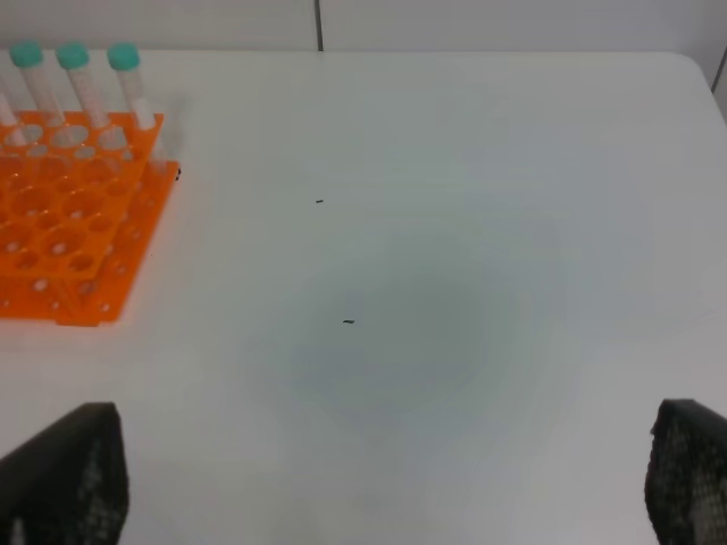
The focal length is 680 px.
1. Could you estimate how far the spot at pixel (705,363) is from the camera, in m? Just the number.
0.429
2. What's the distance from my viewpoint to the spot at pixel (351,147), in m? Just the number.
0.590
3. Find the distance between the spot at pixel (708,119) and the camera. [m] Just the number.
0.592
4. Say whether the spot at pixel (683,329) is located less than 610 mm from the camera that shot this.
Yep
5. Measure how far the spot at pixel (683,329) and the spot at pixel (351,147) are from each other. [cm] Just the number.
29.8
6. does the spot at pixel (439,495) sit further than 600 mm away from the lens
Nope
